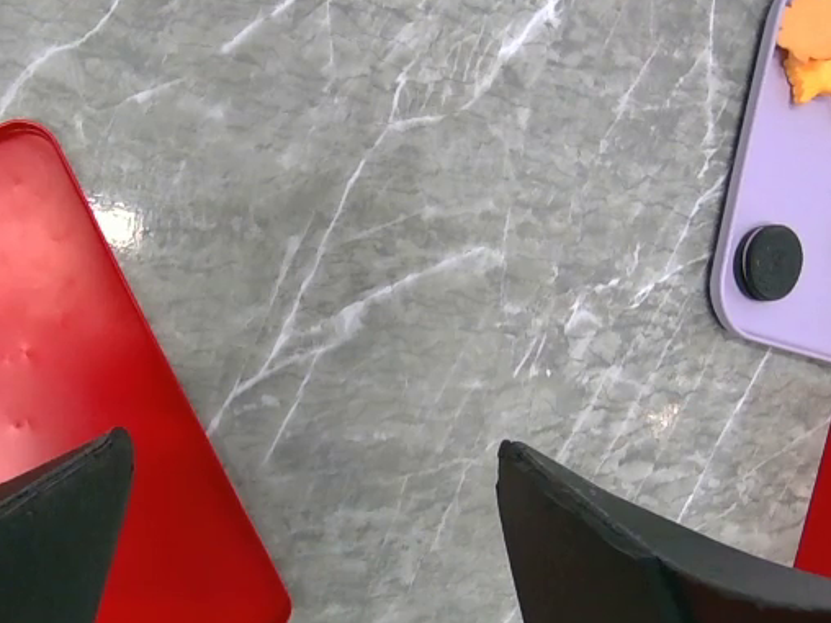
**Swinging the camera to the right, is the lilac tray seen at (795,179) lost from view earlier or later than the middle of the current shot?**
Later.

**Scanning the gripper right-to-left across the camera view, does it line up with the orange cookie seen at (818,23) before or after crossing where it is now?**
Before.

